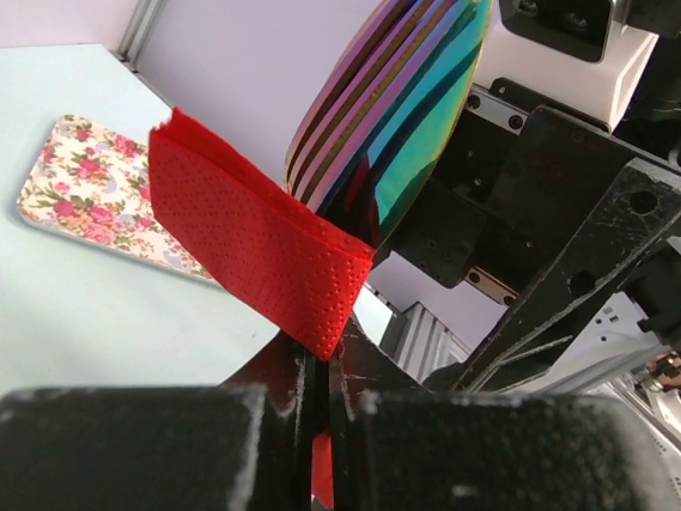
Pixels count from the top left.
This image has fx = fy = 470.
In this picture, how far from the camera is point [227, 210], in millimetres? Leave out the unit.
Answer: 96
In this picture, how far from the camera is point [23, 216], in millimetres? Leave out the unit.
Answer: 485
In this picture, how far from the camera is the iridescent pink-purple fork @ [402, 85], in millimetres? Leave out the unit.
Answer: 93
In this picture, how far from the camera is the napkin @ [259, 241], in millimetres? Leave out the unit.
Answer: 96
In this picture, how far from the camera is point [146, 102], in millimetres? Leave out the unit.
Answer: 774
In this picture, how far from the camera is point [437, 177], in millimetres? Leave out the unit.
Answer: 224
